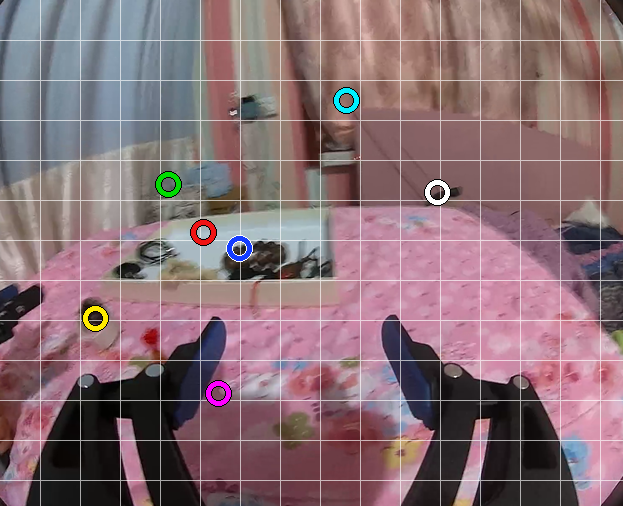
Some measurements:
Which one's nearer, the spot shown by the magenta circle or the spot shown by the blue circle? the spot shown by the magenta circle
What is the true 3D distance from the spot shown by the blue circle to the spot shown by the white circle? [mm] about 974 millimetres
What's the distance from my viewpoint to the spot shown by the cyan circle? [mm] about 1007 millimetres
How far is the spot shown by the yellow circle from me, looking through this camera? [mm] about 234 millimetres
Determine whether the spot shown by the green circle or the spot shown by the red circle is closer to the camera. the spot shown by the red circle
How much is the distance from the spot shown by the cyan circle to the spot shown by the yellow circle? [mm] about 1166 millimetres
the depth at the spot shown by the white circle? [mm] about 1038 millimetres
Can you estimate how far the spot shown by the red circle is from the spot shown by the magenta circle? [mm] about 377 millimetres
